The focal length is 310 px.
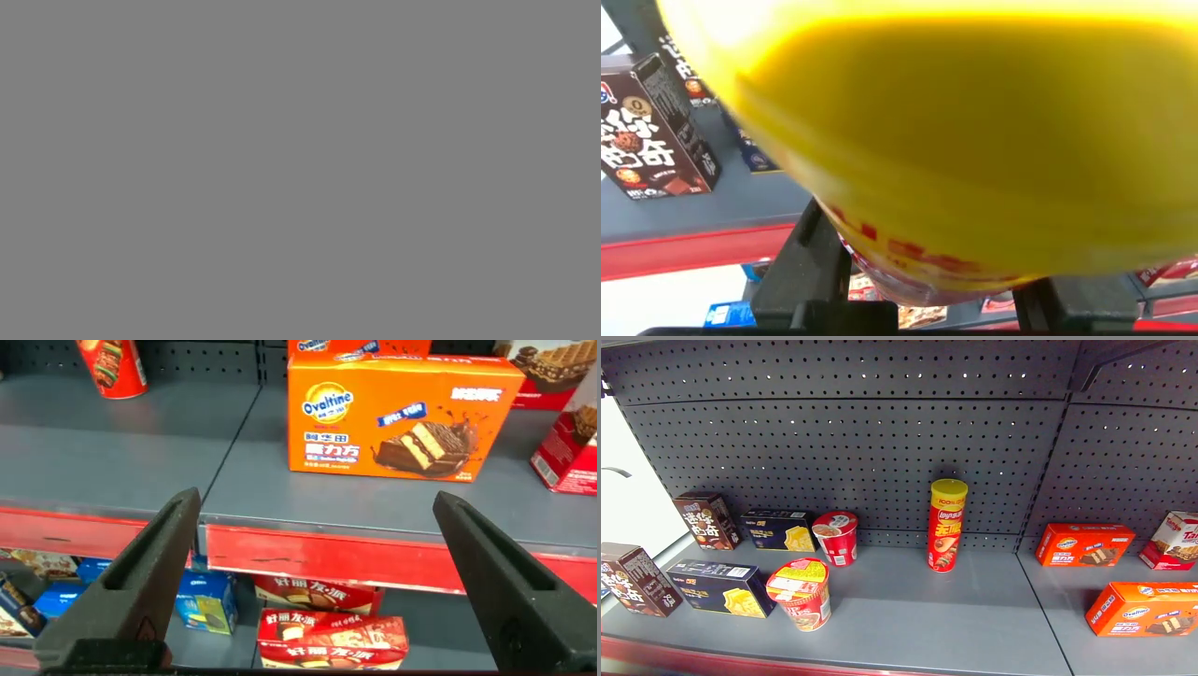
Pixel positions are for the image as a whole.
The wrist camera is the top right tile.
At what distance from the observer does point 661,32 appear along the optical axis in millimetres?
379

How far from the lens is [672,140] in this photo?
28.6 cm

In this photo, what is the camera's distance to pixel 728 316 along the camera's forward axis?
542 mm

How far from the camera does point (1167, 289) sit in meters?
0.638

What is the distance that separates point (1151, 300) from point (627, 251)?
86.7cm

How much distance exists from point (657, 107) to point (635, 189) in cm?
11.4

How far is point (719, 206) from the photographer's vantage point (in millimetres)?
320

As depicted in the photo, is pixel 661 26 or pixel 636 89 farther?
pixel 661 26

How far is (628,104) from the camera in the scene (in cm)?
25.5

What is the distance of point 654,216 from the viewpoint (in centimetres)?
31.3

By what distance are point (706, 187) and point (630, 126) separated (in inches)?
3.43

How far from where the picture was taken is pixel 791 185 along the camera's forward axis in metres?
0.336

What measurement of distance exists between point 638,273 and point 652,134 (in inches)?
5.66

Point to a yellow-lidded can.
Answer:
(955, 140)

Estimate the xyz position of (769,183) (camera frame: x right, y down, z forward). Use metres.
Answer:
(-0.144, 0.012, 0.340)

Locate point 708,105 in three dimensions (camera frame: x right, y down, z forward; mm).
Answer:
(-283, -99, 454)

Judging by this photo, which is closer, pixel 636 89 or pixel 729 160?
pixel 636 89
